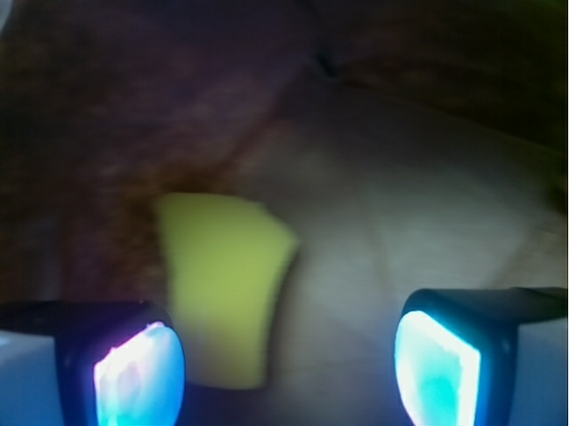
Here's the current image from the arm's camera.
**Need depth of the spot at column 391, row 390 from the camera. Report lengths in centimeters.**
8.5 cm

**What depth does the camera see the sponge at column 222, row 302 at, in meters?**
0.111 m

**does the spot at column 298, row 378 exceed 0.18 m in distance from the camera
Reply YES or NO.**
NO

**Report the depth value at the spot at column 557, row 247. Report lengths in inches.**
3.1 in

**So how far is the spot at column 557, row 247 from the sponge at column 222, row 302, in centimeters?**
11.1 cm

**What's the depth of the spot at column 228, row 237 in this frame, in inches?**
4.6 in

